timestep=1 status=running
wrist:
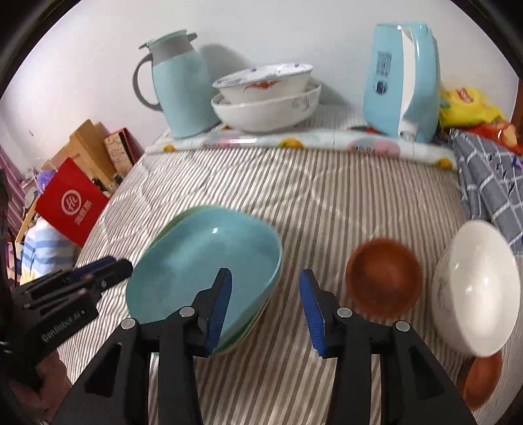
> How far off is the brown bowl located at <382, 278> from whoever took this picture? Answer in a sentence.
The depth is 15.6 cm.
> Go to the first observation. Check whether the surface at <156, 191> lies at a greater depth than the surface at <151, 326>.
yes
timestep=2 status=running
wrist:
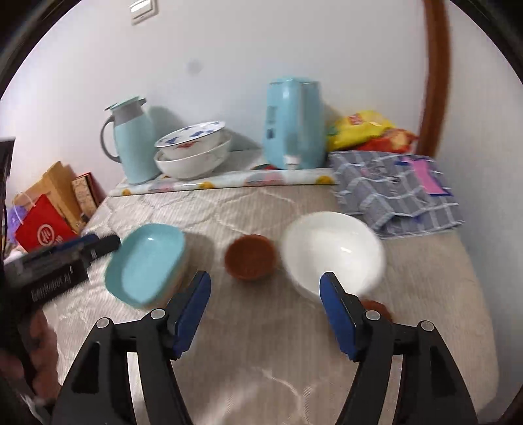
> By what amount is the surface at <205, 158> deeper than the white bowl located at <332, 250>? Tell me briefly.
13.2 cm more distance.
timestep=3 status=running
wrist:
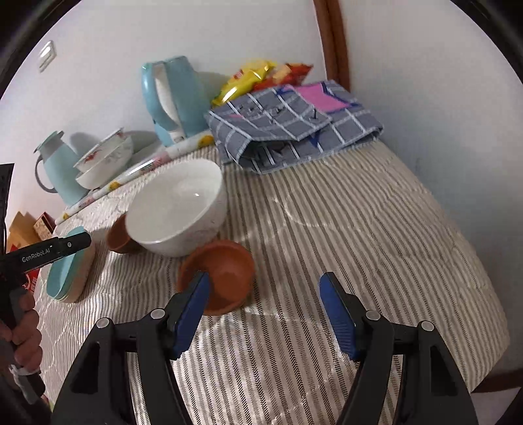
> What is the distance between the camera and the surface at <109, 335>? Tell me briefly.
Around 5.2 cm.
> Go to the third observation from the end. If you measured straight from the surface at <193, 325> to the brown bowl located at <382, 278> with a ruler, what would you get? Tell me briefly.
approx 16.1 cm
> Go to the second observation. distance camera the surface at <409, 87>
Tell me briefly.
36.7 cm from the camera.
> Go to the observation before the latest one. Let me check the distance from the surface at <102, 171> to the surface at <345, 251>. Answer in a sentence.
The distance is about 89.2 cm.
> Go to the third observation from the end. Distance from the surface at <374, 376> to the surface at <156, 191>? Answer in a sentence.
I'd say 38.5 cm.
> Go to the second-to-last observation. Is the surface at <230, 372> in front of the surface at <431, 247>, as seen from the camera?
yes
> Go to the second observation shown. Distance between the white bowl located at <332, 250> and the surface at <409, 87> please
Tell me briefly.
About 54.8 cm apart.
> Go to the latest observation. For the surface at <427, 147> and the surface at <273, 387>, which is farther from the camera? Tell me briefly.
The surface at <427, 147>, by depth.
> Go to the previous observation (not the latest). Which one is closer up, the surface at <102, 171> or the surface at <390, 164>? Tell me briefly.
The surface at <390, 164>, by the look of it.
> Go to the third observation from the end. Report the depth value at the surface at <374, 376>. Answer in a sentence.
That's 11.5 cm.
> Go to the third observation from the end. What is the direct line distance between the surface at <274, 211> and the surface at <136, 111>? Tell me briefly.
63.2 cm or so.
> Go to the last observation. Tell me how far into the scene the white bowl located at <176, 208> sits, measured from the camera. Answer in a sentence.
It's 23.4 cm away.
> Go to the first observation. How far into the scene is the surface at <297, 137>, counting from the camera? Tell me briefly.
Approximately 27.4 cm.
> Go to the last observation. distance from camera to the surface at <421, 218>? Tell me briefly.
Around 18.2 cm.
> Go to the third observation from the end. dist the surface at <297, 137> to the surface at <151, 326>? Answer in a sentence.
That's roughly 28.4 cm.
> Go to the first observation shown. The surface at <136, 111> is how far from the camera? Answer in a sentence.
The surface at <136, 111> sits about 50.2 cm away.
